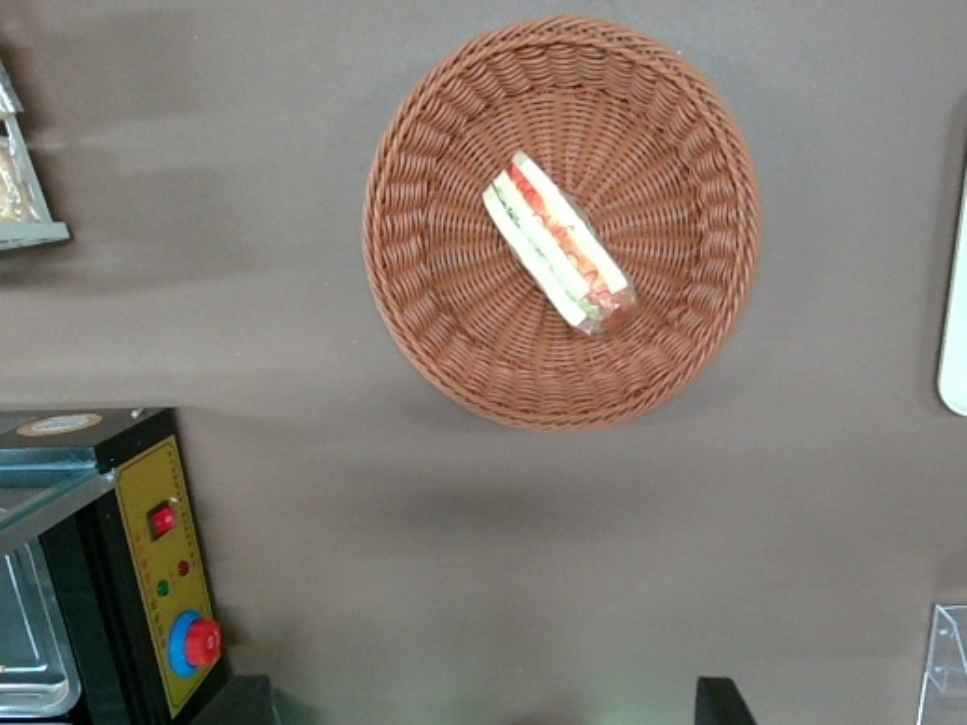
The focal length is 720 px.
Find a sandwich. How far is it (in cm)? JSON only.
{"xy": [563, 243], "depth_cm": 49.6}
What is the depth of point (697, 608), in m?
0.693
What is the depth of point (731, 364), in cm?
61.5
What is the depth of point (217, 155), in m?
0.574
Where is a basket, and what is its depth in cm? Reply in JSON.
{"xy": [444, 319], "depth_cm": 59.5}
